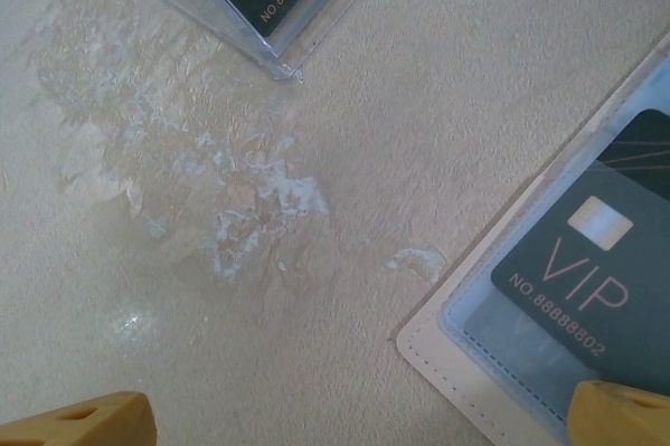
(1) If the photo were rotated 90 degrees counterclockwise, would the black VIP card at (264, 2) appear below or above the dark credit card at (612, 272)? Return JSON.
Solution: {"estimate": "below"}
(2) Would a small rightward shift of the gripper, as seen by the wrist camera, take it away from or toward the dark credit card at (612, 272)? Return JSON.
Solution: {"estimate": "toward"}
